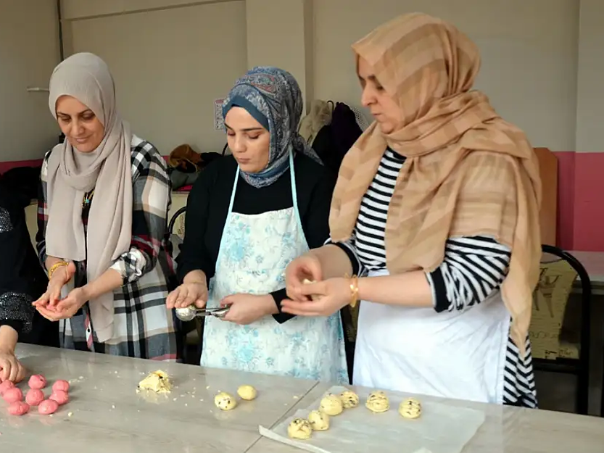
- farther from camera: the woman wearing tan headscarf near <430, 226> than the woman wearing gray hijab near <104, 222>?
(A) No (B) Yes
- A
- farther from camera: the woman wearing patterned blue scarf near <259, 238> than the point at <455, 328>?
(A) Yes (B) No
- A
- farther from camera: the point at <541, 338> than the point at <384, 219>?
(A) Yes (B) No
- A
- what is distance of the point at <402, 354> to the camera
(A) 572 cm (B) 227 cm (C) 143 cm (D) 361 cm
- B
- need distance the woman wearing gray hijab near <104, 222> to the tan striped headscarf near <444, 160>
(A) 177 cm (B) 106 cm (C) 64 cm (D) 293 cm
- B
